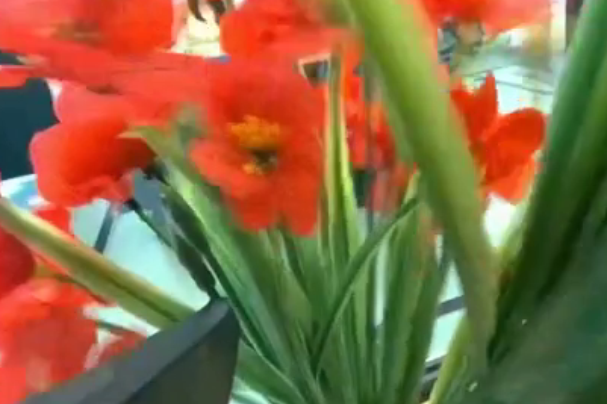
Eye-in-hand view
sideways and vertical correction to aim the gripper at the green stalk @ column 456, row 200? (in cm)
Answer:
right: 0.8 centimetres and up: 3.3 centimetres
distance from camera to the green stalk @ column 456, row 200? (in cm)
Answer:
8.1 centimetres
